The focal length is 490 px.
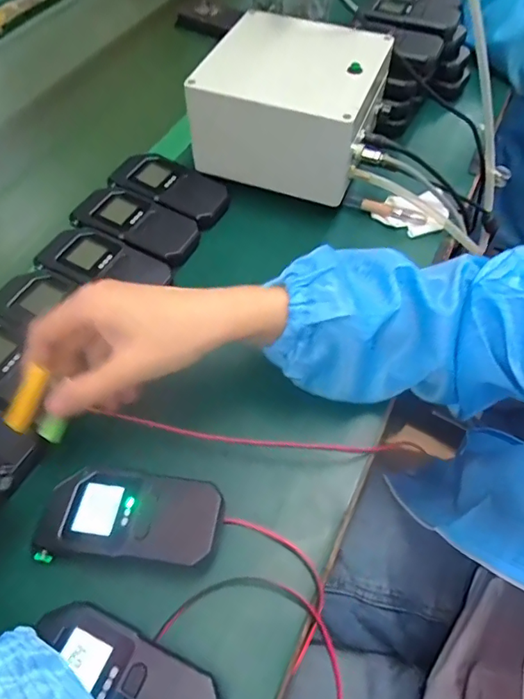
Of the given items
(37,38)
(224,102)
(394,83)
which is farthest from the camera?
(37,38)

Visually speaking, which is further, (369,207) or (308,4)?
(308,4)

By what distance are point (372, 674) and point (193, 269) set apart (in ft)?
1.35

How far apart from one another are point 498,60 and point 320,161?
0.35 m

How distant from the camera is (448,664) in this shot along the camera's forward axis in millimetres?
379

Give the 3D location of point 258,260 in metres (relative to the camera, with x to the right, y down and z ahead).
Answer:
(-0.004, -0.090, 0.494)

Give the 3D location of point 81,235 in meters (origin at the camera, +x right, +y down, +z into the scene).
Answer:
(-0.163, -0.104, 0.441)

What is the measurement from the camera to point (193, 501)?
31.6 centimetres

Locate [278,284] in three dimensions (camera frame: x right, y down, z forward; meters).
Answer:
(0.012, -0.045, 0.337)

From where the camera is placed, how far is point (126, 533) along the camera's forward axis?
1.004 ft

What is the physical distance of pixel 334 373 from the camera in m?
0.35

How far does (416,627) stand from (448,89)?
0.59 m

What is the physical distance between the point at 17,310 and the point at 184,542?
0.24 meters

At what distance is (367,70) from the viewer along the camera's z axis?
44.8cm

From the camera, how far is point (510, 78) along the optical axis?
0.61 metres

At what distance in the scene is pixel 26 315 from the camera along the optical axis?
1.318 ft

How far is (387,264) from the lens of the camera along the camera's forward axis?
342 mm

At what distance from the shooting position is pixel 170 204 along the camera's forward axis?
0.48 m

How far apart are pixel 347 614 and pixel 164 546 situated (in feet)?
0.75

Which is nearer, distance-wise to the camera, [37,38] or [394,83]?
[394,83]

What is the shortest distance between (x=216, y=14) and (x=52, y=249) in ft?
1.50

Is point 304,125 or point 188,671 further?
point 304,125

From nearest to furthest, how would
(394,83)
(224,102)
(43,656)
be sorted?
(43,656) → (224,102) → (394,83)
